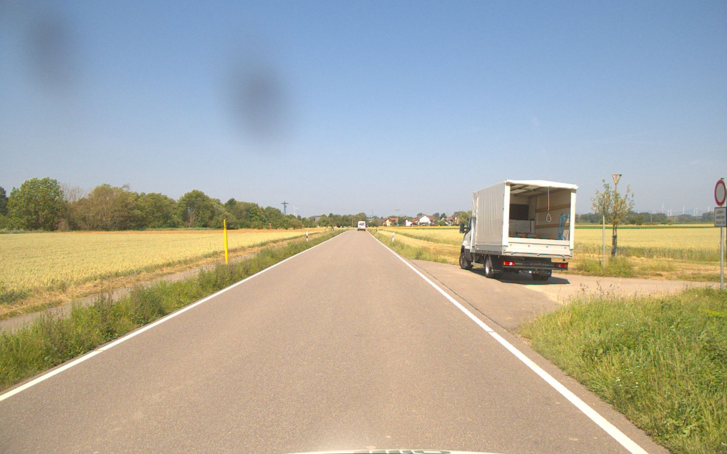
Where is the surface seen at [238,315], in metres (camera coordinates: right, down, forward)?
(-2.31, 1.55, 10.80)

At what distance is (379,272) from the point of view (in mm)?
19477

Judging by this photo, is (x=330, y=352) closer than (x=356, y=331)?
Yes

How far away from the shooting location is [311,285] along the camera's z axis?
51.7 ft

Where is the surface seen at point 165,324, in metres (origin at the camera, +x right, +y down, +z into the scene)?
(-3.36, 1.59, 10.08)

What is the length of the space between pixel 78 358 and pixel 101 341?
1001mm

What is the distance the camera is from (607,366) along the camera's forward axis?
19.5ft

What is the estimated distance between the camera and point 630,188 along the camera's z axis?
98.2 feet

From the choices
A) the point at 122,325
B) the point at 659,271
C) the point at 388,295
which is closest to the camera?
the point at 122,325

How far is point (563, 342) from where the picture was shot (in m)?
7.75

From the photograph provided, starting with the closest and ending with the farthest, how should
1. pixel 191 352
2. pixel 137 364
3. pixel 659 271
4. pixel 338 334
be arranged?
pixel 137 364
pixel 191 352
pixel 338 334
pixel 659 271

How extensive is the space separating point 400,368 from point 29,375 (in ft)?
13.3

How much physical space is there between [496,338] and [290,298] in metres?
5.74

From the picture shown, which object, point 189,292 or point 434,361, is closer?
point 434,361

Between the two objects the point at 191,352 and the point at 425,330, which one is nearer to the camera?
the point at 191,352

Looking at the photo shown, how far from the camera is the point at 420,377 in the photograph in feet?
20.2

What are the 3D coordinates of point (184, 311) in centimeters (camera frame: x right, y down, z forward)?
(-353, 160, 1168)

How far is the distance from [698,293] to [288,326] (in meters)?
9.31

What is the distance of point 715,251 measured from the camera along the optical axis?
3681 cm

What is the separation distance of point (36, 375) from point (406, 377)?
409 cm

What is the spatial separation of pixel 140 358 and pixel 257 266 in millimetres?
14917

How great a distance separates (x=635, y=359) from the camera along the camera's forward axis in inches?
229

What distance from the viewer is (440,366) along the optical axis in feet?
21.8
